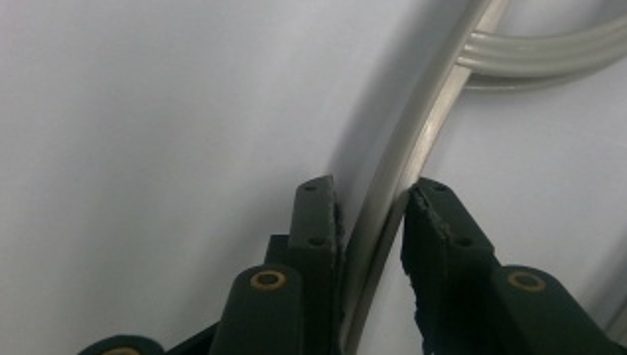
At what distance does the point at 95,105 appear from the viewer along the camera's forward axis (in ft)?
0.40

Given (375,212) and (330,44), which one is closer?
(375,212)

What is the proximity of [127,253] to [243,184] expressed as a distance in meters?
0.04

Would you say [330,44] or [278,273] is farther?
[330,44]

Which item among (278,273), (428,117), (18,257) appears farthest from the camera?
(18,257)

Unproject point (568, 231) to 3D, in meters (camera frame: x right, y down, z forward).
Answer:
(0.080, 0.017, 0.129)

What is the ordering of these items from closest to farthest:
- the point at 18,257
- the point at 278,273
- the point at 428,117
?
the point at 278,273
the point at 428,117
the point at 18,257

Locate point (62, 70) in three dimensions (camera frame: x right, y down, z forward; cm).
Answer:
(-6.9, -2.9, 12.1)

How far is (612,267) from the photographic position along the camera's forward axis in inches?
4.66

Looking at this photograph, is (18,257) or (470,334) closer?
(470,334)

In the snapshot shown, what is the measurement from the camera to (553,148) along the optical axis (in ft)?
0.42

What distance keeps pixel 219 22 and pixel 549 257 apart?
119mm

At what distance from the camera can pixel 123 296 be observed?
11.9 cm

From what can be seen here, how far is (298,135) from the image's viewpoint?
0.12m

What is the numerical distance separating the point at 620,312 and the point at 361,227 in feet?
0.27

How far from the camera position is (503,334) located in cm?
6.1

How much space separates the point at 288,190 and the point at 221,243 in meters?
0.02

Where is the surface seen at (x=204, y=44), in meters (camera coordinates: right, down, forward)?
(-0.031, -0.038, 0.123)

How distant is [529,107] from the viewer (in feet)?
0.42

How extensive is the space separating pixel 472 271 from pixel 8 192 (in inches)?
4.70

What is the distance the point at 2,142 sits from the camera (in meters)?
0.12

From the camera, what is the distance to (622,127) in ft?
0.42

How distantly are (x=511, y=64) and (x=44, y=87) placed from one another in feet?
0.40
